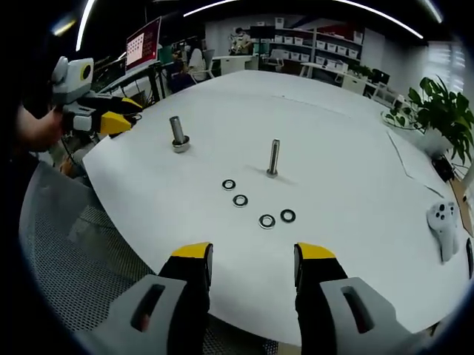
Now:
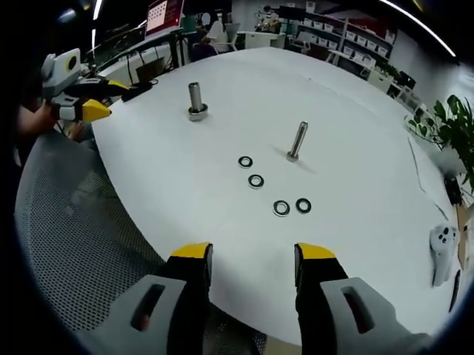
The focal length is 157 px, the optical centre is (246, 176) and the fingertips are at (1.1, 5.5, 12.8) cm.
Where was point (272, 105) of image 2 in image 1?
[248, 128]
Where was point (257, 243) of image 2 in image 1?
[248, 256]
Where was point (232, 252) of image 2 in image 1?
[227, 264]
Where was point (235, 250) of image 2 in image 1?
[229, 262]
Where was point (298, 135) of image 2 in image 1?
[272, 153]
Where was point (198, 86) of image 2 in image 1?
[179, 120]
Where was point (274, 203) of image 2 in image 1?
[260, 217]
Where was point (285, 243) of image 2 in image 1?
[275, 253]
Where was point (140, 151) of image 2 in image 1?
[131, 185]
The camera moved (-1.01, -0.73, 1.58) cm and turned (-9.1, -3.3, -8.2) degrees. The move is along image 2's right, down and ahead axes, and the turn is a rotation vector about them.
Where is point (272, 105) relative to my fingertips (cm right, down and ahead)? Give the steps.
In image 1: (248, 128)
Lens distortion: small
With the camera's turn undone = (248, 128) rotated by (9.1, 3.3, 8.2) degrees = (267, 100)
Disparity in x = 267 - 272 = -5 px, too small to triangulate
Depth by eye: about 29.4 cm
Right of the camera: about 5.2 cm
Down from the camera: about -14.6 cm
From the fingertips = (right, down, depth) - fingertips = (5.2, -14.6, 29.4) - (1.1, 5.5, 12.8) = (4.1, -20.1, 16.6) cm
If I closed now, would that point be between the fingertips? no
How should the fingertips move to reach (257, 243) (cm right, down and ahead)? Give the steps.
In image 1: (248, 256)
Lens distortion: too large to triangulate
Depth by eye: about 14.7 cm
Right of the camera: about 1.1 cm
Down from the camera: about 6.7 cm
From the fingertips = (right, down, depth) - fingertips = (1.1, 6.7, 14.7) - (1.1, 5.5, 12.8) = (0.0, 1.2, 1.9) cm
If I closed now, would that point be between the fingertips? no
